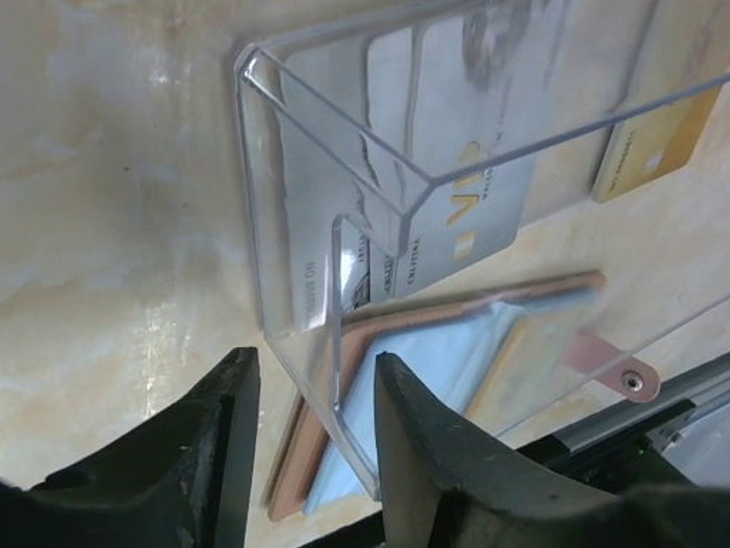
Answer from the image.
How far is pixel 201,184 from me, looking through this camera in inches?
I'd estimate 5.6 in.
Would you say pixel 477,215 is behind pixel 700,188, depth-wise, from the camera's view? Reply YES or NO.
NO.
Depth estimate for pixel 618,353, please. (Unit: inches)
Maybe 12.8 in.
Can you tell me which is farther away, pixel 315,410 or pixel 202,513?
Pixel 315,410, I'd say.
How much distance separates the camera from pixel 305,241 in inches?
Roughly 6.8 in from the viewpoint.
